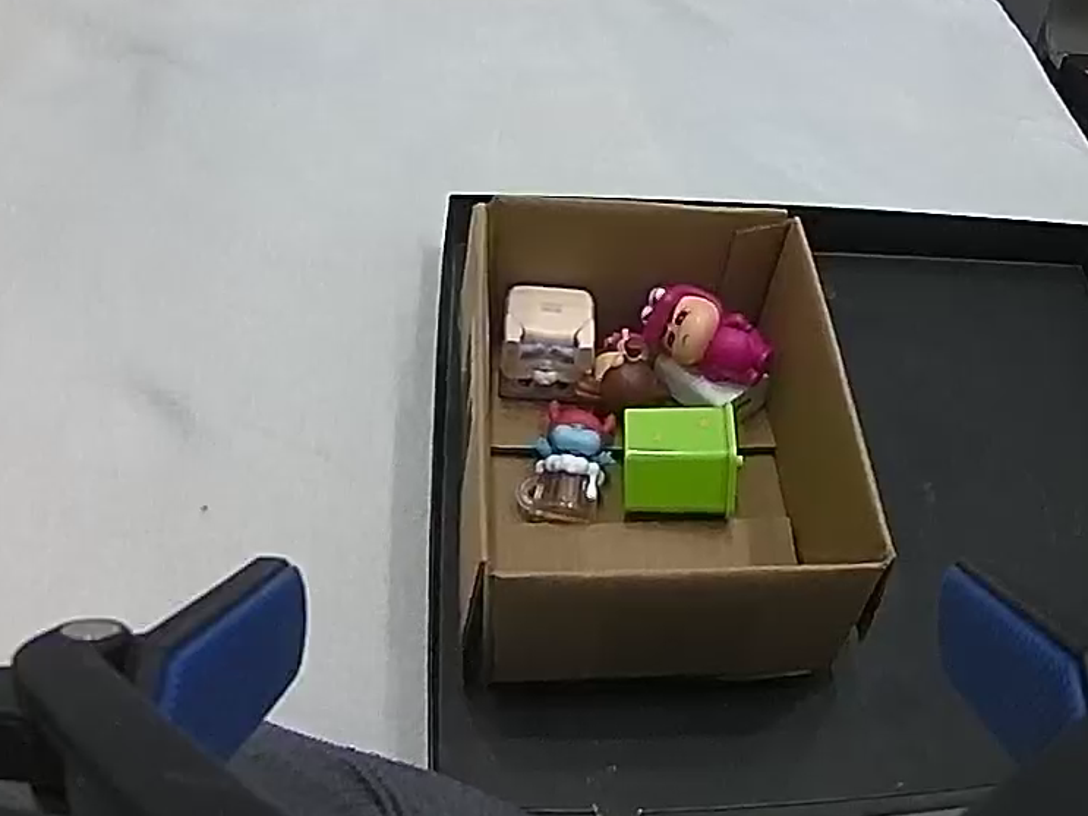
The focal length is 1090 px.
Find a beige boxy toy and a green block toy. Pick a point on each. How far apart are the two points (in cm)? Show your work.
Beige boxy toy: pixel (546, 337), depth ≈ 51.5 cm
Green block toy: pixel (678, 459), depth ≈ 47.9 cm
Difference in the image plane ≈ 8.1 cm
Depth difference = 51.5 - 47.9 = 3.6 cm
Straight-line distance = √(difference in the image plane² + depth difference²) = √(8.1² + 3.6²) = 8.9 cm
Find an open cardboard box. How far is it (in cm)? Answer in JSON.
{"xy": [844, 449], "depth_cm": 45.3}
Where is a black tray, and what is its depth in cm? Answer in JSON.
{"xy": [1019, 419], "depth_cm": 59.1}
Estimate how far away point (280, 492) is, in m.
0.493
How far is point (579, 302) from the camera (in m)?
0.537
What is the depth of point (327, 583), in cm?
46.2
